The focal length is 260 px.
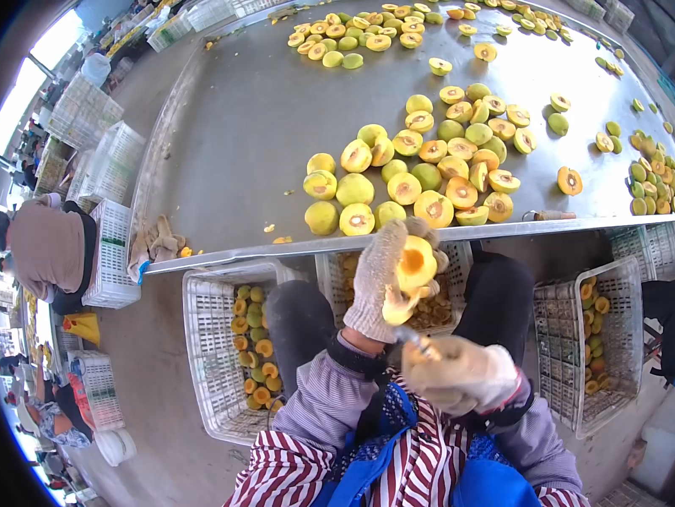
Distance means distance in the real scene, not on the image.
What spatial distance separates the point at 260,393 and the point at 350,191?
30.35 inches

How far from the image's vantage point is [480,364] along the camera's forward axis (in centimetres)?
19.7

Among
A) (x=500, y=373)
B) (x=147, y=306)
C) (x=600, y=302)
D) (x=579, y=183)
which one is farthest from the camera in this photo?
(x=147, y=306)

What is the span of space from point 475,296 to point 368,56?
0.68 meters

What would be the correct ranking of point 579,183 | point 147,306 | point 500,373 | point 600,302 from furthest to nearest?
point 147,306, point 600,302, point 579,183, point 500,373

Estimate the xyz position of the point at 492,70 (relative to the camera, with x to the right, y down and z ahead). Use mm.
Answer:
(412, -517, 488)

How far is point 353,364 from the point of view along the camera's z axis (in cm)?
25.8

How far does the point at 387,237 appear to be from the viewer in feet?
0.86

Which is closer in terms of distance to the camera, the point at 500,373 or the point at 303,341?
the point at 500,373

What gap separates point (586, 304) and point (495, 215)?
2.377ft

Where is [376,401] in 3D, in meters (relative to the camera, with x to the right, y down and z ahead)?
(0.056, 0.233, 0.358)

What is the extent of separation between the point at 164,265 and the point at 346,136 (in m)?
0.50

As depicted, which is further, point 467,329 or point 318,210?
point 318,210

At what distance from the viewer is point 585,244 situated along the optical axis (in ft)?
2.28

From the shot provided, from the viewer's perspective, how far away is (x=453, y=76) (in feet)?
1.65

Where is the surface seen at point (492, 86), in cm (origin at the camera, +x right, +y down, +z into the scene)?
(38.5, -43.9, 47.7)

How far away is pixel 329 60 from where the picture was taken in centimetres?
57.7

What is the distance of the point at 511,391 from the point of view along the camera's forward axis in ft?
0.64

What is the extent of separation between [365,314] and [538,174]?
0.50 m

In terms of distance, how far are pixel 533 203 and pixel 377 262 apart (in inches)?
16.23

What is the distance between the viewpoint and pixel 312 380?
262 mm

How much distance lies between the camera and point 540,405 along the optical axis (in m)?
0.21

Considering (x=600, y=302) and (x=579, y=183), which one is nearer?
(x=579, y=183)
